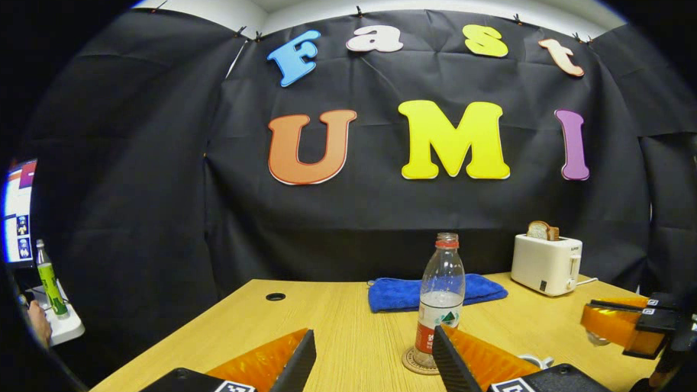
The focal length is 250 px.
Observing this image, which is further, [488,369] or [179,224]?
[179,224]

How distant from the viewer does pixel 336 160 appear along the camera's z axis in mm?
720

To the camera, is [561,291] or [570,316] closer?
[570,316]

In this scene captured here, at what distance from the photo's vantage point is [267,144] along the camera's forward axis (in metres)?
0.774

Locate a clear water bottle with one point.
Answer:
(440, 295)

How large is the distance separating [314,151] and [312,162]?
4.2 cm

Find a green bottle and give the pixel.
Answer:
(50, 284)

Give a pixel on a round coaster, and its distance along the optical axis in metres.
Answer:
(415, 364), 0.246 metres

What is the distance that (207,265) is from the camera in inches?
27.07

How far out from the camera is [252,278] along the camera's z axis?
0.731 m

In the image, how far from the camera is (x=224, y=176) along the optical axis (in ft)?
2.467

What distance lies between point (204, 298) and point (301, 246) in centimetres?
40.4

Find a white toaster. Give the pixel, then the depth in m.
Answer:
(546, 263), 0.426 m

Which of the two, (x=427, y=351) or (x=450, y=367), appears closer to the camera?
(x=450, y=367)

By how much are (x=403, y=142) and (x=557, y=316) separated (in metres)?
0.655

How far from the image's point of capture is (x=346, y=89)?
77.3 centimetres

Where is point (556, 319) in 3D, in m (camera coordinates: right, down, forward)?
(0.410, 0.263, 0.285)

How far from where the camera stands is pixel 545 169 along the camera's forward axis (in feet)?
1.911

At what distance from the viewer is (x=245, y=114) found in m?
0.804

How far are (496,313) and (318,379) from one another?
38.5 centimetres

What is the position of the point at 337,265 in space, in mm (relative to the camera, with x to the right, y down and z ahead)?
(-35, 232, 692)
